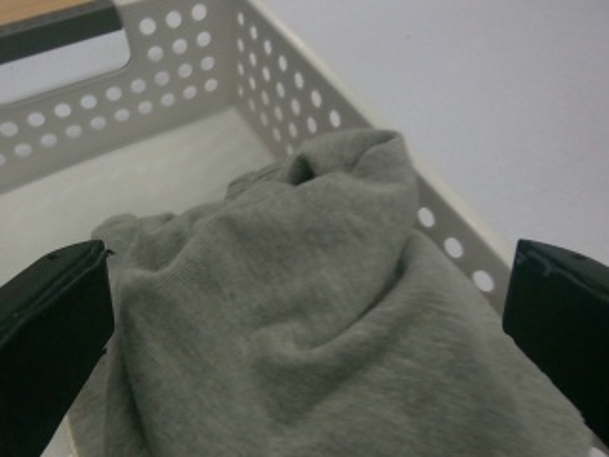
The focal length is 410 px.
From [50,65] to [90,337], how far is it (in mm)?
306

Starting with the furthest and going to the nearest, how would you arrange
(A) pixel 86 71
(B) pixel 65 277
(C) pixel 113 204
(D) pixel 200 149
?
(A) pixel 86 71, (D) pixel 200 149, (C) pixel 113 204, (B) pixel 65 277

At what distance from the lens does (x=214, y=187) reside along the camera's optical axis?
0.805 feet

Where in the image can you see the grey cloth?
(316, 315)

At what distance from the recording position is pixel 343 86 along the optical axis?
176mm

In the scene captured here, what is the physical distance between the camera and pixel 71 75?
0.296m

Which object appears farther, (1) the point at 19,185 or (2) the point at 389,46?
(2) the point at 389,46

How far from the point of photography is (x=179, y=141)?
0.864 ft

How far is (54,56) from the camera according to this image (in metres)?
0.306

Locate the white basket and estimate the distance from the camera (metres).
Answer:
[58,151], 0.236 metres

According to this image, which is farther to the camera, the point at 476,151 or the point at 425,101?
the point at 425,101

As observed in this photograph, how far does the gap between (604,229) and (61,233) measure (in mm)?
310

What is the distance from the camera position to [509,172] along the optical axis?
0.270 metres

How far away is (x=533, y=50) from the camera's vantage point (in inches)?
13.35

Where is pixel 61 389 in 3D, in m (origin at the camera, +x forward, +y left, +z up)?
(0.070, 0.043, -0.029)

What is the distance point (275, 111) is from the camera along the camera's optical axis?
233 mm

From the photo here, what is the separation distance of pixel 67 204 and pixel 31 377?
0.200m

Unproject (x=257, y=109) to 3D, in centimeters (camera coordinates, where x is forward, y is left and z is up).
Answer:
(25.0, 2.9, 7.2)

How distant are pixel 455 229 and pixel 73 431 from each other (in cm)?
16.4
